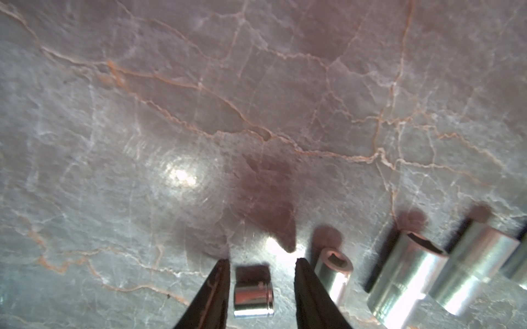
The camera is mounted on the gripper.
The z-distance from the camera to the long silver socket at column 416, row 262 is 9.0 cm.
Per the wrist feed, pointing the jaws at the shorter socket at column 253, row 296 needs a move down.
I need to move sideways to line up with the long silver socket at column 416, row 262, and the move is 7.6 cm right.
Lining my fingers up with the shorter socket at column 253, row 296 takes a sideways move of 0.4 cm left.
